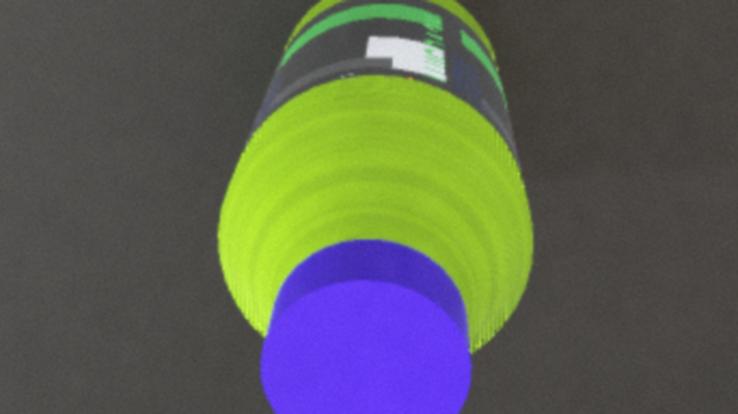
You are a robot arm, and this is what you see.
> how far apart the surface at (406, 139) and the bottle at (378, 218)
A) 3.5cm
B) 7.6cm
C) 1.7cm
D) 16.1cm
C) 1.7cm
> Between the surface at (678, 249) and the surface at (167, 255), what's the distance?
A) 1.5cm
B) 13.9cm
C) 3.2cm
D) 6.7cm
B) 13.9cm
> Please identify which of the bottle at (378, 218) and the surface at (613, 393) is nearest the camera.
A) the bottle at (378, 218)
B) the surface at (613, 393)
A) the bottle at (378, 218)
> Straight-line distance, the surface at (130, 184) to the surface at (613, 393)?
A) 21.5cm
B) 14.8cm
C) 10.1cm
B) 14.8cm
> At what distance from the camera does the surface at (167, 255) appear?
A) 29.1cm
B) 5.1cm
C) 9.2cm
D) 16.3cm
A) 29.1cm
